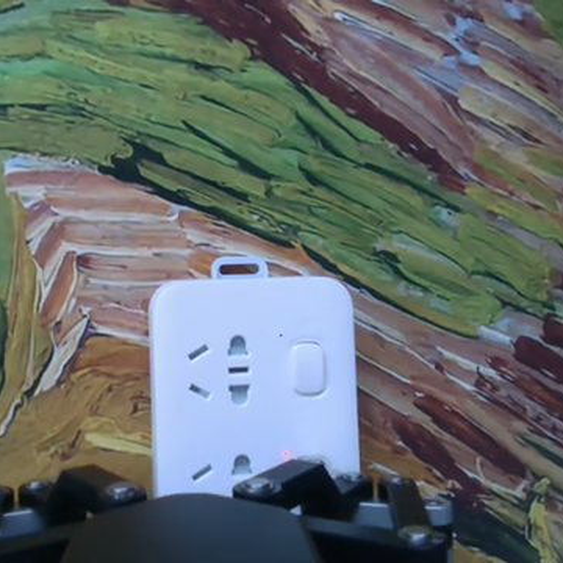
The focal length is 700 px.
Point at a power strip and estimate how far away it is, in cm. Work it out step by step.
Location: (251, 330)
Opposite edges: (153, 378), (354, 372)
Size in pixels = sqrt((354 - 153)^2 + (378 - 372)^2) = 201 px
Real size ≈ 7.1 cm
Distance = focal length * real size / size in pixels = 700 * 7.1 / 201 = 24.7 cm
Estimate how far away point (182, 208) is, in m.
0.270
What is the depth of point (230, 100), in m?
0.273
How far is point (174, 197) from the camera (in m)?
0.270
